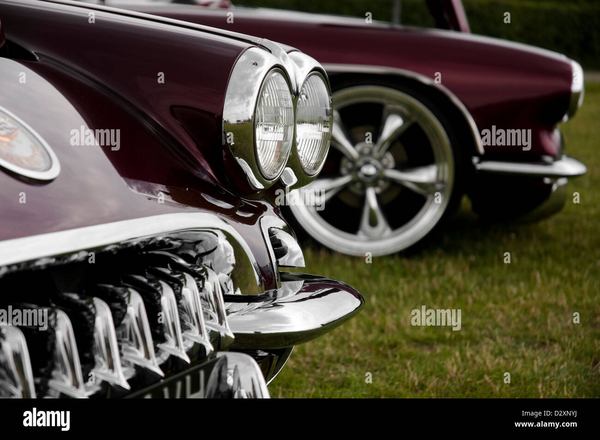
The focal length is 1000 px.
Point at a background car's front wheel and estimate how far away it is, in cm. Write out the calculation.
Pixel: (383, 173)
Edges: (348, 253), (417, 93)
Size in pixels = sqrt((417 - 348)**2 + (253 - 93)**2) = 174 px
Real size ~ 41.2 cm
Distance = focal length * real size / size in pixels = 1000 * 41.2 / 174 = 236.8 cm
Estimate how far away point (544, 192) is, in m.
2.37
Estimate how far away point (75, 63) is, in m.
1.46
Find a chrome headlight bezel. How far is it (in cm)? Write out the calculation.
Pixel: (246, 113)
Edges: (254, 191), (272, 42)
Size in pixels = sqrt((272 - 254)**2 + (191 - 42)**2) = 150 px
Real size ~ 21.9 cm
Distance = focal length * real size / size in pixels = 1000 * 21.9 / 150 = 146.0 cm
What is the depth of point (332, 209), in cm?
241.8
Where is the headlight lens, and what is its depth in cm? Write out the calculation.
Pixel: (273, 124)
Edges: (271, 178), (276, 69)
Size in pixels = sqrt((276 - 271)**2 + (178 - 69)**2) = 109 px
Real size ~ 16.3 cm
Distance = focal length * real size / size in pixels = 1000 * 16.3 / 109 = 149.5 cm
